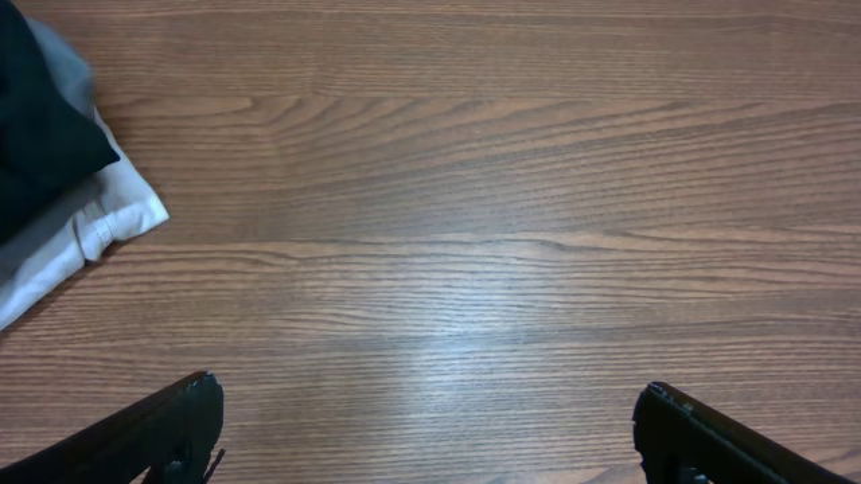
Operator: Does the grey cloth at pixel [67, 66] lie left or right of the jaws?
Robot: Left, judging by the image.
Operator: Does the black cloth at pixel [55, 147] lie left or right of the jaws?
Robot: Left, judging by the image.
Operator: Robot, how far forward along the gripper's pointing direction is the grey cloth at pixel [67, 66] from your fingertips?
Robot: Around 21.2 cm forward.
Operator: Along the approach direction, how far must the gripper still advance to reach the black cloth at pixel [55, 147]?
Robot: Approximately 14.5 cm.
